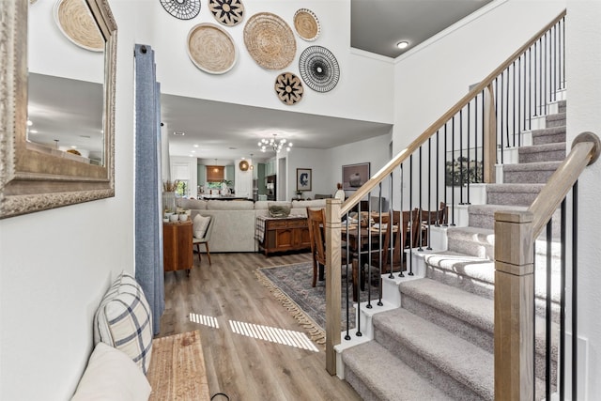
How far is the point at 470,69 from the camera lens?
171 inches

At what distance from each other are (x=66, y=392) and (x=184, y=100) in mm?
3742

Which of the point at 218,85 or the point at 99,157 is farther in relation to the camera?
the point at 218,85

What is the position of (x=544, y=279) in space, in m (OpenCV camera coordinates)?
(1.40, 0.45, 1.67)

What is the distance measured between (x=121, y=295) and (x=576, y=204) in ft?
6.35

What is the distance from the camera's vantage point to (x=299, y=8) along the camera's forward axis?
14.6ft

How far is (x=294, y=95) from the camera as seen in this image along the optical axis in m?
4.48

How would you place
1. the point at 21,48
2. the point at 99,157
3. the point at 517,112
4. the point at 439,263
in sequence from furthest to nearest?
1. the point at 517,112
2. the point at 439,263
3. the point at 99,157
4. the point at 21,48

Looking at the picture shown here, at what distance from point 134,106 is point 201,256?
3.59 metres

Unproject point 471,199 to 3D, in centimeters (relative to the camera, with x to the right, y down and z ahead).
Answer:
(161, -1, 273)

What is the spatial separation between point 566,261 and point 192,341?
193 cm

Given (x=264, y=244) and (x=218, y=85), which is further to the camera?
(x=264, y=244)

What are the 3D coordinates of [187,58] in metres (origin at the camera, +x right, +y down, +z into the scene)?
(-1.48, -1.85, 3.79)

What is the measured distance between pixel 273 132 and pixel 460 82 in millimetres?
3636

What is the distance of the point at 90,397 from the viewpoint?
2.63ft

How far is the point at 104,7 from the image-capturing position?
4.20 feet

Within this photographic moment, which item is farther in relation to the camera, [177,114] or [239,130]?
[239,130]

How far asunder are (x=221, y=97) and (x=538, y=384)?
163 inches

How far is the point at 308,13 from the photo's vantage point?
14.9 ft

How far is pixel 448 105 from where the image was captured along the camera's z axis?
463 cm

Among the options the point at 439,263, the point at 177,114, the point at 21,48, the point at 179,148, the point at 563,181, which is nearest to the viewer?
the point at 21,48

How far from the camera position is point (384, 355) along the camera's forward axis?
187 cm

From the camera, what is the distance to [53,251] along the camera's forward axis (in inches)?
31.9
